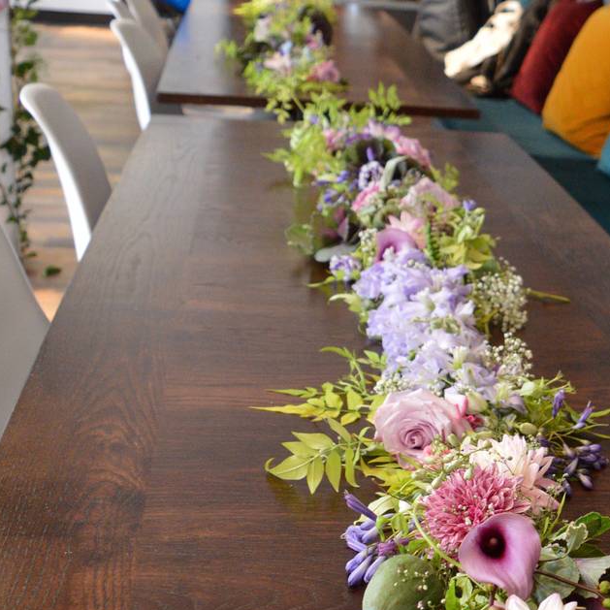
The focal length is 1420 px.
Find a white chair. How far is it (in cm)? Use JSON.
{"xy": [71, 159], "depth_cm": 315.6}
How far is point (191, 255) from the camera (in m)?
2.680
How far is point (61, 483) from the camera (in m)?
2.021
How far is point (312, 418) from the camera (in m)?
2.197
